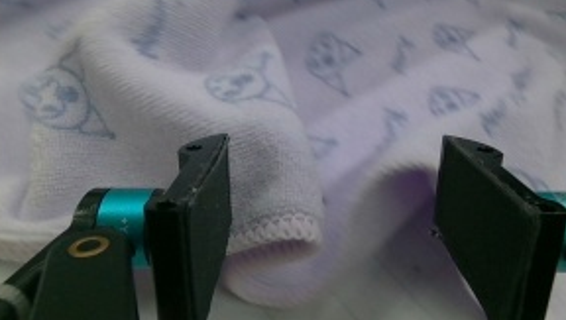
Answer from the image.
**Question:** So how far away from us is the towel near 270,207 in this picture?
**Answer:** Roughly 10.8 cm.

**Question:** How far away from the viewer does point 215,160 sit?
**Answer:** That's 9.0 cm.

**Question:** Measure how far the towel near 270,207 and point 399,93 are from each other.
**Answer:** My estimate is 9.2 cm.

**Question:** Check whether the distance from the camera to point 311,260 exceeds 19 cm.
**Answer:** No

